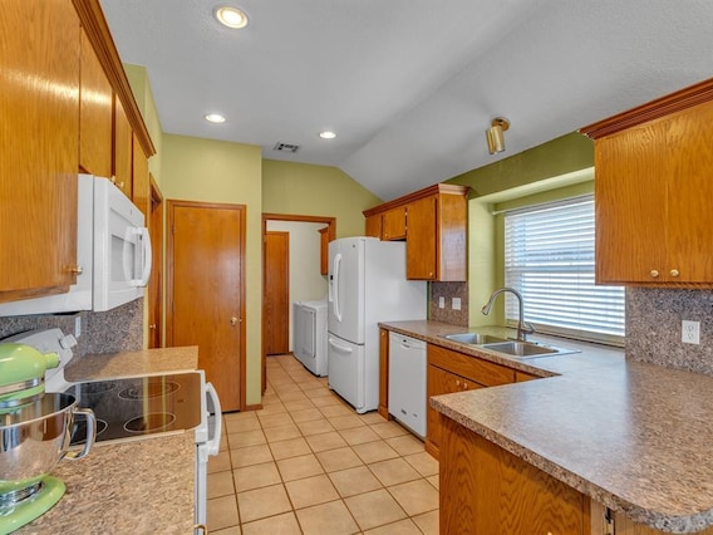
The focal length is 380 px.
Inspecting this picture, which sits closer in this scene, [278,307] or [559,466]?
[559,466]

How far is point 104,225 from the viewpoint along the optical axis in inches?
42.0

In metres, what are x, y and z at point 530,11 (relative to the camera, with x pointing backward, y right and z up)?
(-1.89, 0.85, 1.26)

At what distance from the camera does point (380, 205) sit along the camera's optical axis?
14.4 ft

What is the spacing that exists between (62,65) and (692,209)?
7.30 ft

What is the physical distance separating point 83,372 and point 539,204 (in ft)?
10.8

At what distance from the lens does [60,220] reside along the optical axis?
35.3 inches

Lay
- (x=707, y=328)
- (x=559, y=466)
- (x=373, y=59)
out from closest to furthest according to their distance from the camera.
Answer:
(x=559, y=466) → (x=707, y=328) → (x=373, y=59)

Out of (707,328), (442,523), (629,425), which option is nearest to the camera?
(629,425)

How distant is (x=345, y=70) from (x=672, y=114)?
1735 millimetres

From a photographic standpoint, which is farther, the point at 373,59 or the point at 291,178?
the point at 291,178

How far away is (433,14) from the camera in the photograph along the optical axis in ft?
6.24

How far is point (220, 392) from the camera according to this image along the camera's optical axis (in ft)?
12.0

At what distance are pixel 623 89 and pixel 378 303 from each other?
244cm

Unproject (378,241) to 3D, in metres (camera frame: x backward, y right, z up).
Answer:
(-3.76, 0.21, 0.25)

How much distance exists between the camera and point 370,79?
8.36 ft

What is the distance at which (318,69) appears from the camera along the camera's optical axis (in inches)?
95.7

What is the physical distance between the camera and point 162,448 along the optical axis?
108 cm

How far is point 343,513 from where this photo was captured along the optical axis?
218cm

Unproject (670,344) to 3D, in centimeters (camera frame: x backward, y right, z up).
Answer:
(-196, 159, -39)

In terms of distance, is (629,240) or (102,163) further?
(629,240)

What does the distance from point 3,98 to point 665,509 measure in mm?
1507

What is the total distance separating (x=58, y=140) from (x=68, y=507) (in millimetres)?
821
